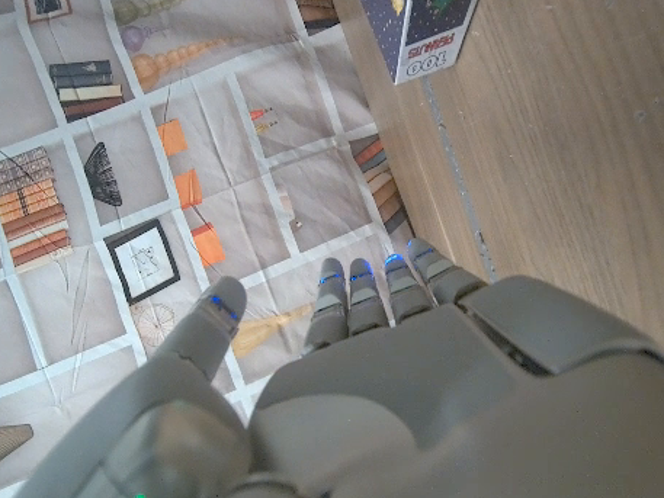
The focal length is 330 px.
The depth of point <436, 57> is 23.8cm.
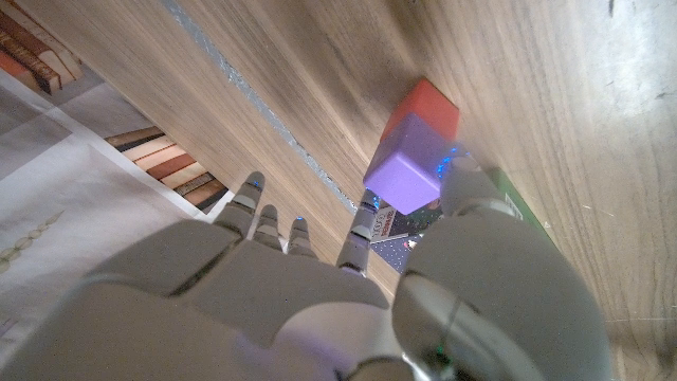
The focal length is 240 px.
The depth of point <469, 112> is 18.4cm.
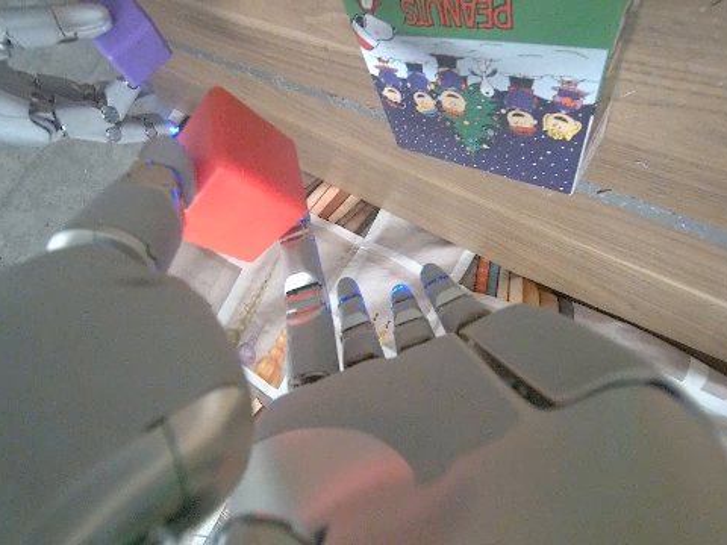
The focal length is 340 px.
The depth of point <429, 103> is 25.3cm.
